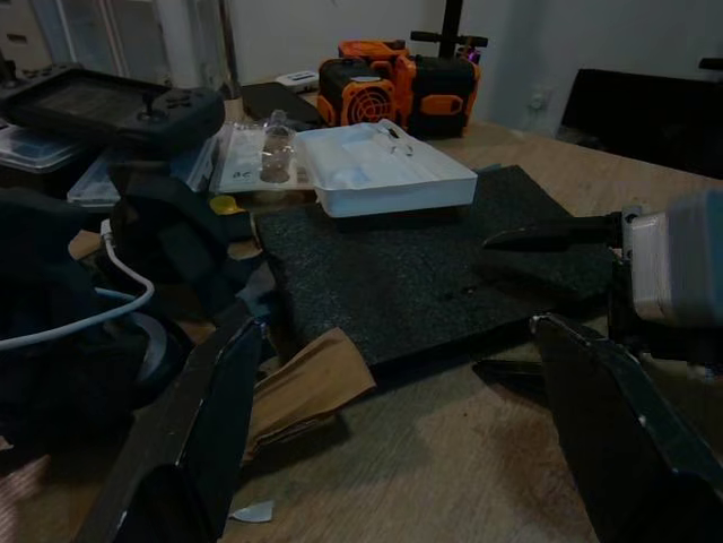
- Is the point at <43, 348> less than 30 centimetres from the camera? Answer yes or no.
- Yes
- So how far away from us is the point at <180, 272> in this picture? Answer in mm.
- 231 millimetres
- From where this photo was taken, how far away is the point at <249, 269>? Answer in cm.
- 28.7 centimetres
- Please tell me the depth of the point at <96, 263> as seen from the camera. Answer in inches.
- 11.0 inches
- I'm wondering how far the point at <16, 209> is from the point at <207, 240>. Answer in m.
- 0.098 metres
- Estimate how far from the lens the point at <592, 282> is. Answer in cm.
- 30.5 centimetres
